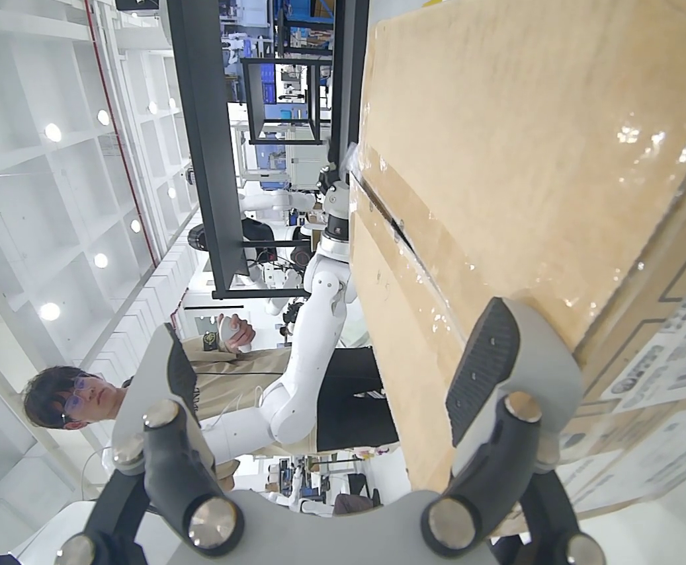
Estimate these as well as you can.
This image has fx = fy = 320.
Find the depth of the point at (x=655, y=234). I need it in cm. Roughly is fine. Just the number.
6

Let me know the depth of the box seen at (x=530, y=107). I need it in cm. Roughly is fine. Just the number.
9

the camera and the point at (x=534, y=423) more than 20 centimeters apart? Reply YES or NO.
NO

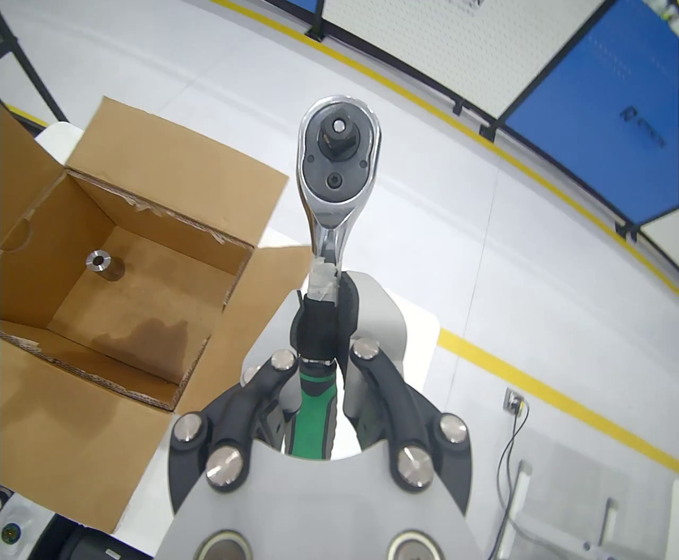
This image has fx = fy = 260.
Find the depth of the box seen at (x=175, y=158). I need it in cm. Roughly is fine. Just the number.
35

Let me know the depth of the point at (x=357, y=286). I need it in cm. Roughly is fine. Just the number.
11

the camera and the socket seen at (x=102, y=264) more than 24 centimeters apart? Reply YES or NO.
YES

